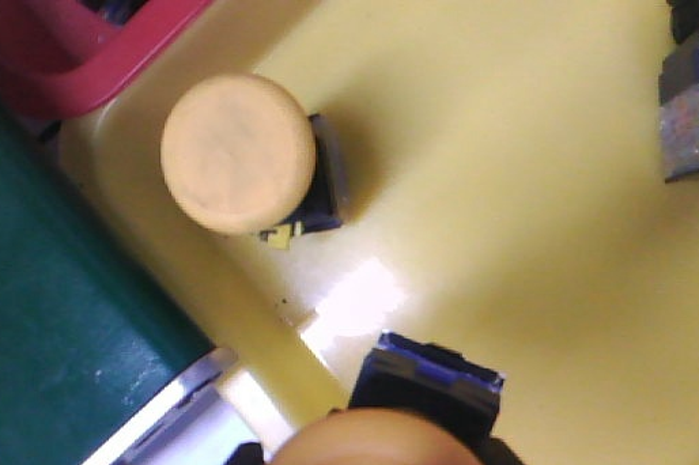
Could a parallel gripper set to 0.059 m close around the yellow button at 237,152?
Answer: yes
If you measured from the camera, would the yellow button at 237,152 or the yellow tray be closer?
Answer: yellow button
